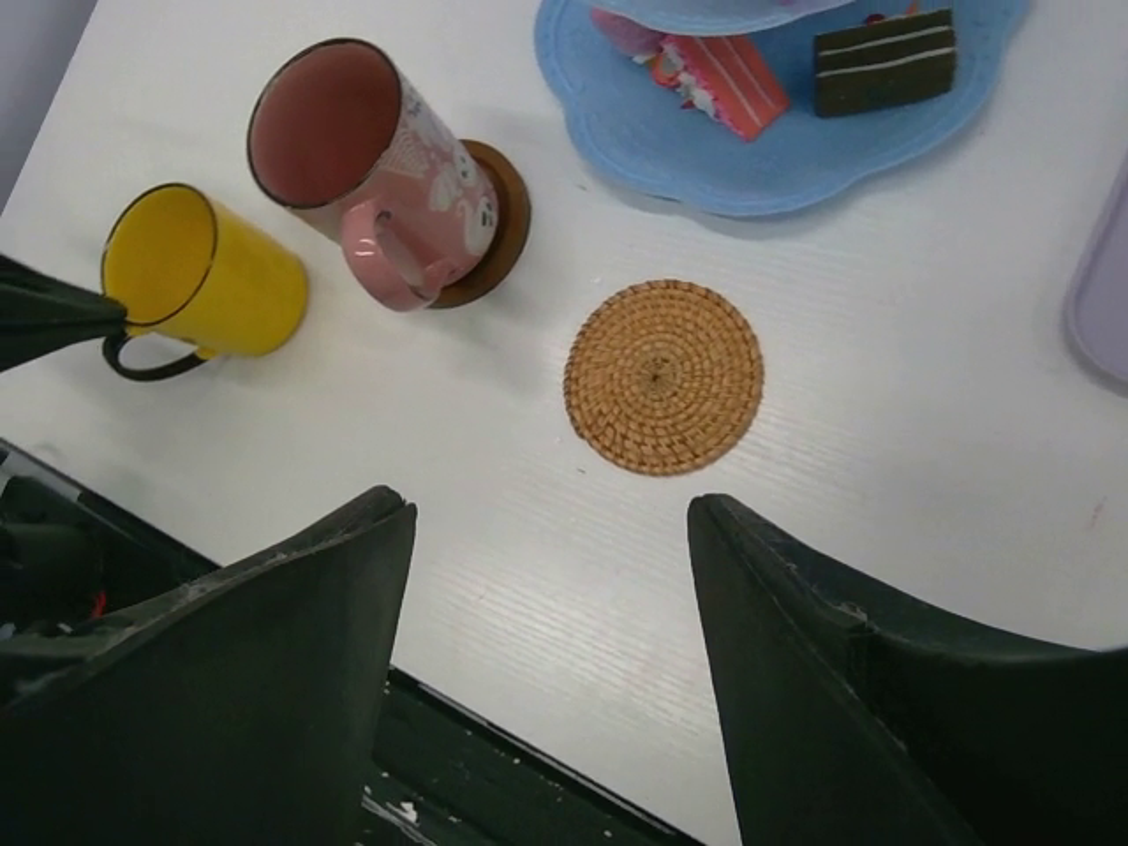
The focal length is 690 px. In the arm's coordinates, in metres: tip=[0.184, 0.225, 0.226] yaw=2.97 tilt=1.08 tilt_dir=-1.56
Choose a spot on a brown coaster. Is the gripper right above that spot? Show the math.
Brown coaster: at (663, 378)
Where the gripper would land: (692, 529)
Error right in the picture ≈ -0.013 m
Error up in the picture ≈ 0.080 m
Picture right, in the arm's axes = (cos(yaw), sin(yaw)) = (cos(2.97), sin(2.97)) = (-0.985, 0.171)
Picture up, in the arm's axes = (-sin(yaw), cos(yaw)) = (-0.171, -0.985)
Move = error right * picture right + error up * picture up = -0.013 * (-0.985, 0.171) + 0.080 * (-0.171, -0.985) = (-0.001, -0.081) m
New position = tip + move = (0.184, 0.225) + (-0.001, -0.081) = (0.183, 0.144) m
Length of the move = sqrt((-0.001)^2 + (-0.081)^2) = 0.081 m
Lined up (within 0.02 m)? 0.081 >= 0.02, so no
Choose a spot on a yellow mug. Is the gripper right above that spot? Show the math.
Yellow mug: at (173, 247)
Where the gripper would land: (692, 529)
Error right in the picture ≈ -0.299 m
Error up in the picture ≈ 0.169 m
Picture right, in the arm's axes = (cos(yaw), sin(yaw)) = (cos(2.97), sin(2.97)) = (-0.985, 0.171)
Picture up, in the arm's axes = (-sin(yaw), cos(yaw)) = (-0.171, -0.985)
Move = error right * picture right + error up * picture up = -0.299 * (-0.985, 0.171) + 0.169 * (-0.171, -0.985) = (0.266, -0.218) m
New position = tip + move = (0.184, 0.225) + (0.266, -0.218) = (0.450, 0.007) m
Length of the move = sqrt(0.266^2 + (-0.218)^2) = 0.344 m
Lined up (within 0.02 m)? 0.344 >= 0.02, so no
